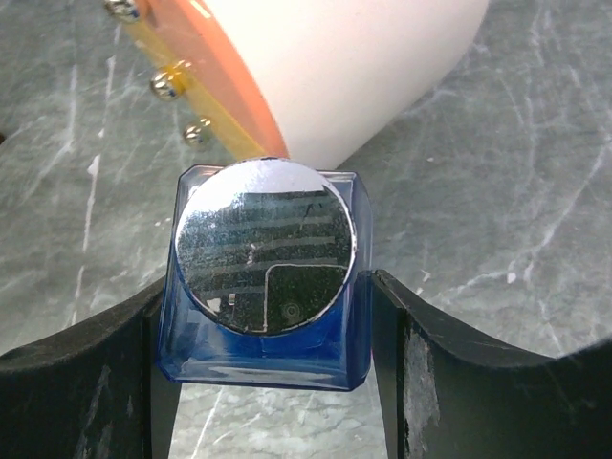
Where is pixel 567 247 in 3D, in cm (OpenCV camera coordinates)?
(24.4, 1.6, 38.9)

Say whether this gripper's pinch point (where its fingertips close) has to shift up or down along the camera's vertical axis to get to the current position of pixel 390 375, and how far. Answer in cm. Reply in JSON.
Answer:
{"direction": "down", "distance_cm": 2.1}

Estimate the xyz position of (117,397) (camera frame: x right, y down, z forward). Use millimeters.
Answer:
(-39, 34, 84)

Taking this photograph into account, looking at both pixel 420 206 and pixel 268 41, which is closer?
pixel 268 41

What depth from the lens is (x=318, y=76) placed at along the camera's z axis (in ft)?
0.657

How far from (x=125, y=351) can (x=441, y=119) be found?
40.1cm

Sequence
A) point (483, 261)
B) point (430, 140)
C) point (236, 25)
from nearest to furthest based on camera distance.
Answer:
point (236, 25), point (483, 261), point (430, 140)

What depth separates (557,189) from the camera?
0.403m

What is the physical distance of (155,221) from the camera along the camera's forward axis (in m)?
0.398

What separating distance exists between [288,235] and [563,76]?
45.9 cm

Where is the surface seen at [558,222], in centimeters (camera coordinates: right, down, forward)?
(24.0, -0.7, 39.5)

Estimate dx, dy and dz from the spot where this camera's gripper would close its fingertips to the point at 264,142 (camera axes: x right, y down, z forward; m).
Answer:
(-0.013, -0.064, 0.068)

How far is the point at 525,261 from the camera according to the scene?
15.23 inches

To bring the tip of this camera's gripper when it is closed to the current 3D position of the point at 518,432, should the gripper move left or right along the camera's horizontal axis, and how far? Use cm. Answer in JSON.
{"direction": "right", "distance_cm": 3.7}

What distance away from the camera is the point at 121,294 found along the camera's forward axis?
382mm

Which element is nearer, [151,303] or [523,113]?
[151,303]

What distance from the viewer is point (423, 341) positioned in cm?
8.4

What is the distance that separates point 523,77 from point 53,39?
1.669ft

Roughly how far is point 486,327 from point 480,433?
0.344 m

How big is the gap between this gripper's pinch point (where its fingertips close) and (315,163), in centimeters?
11.6

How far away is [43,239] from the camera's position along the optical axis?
1.296ft

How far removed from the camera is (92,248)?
393mm

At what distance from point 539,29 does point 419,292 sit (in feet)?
1.037

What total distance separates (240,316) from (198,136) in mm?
286

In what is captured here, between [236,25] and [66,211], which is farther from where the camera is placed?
[66,211]

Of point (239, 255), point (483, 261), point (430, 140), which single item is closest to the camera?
point (239, 255)

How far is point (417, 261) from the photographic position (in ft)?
1.271
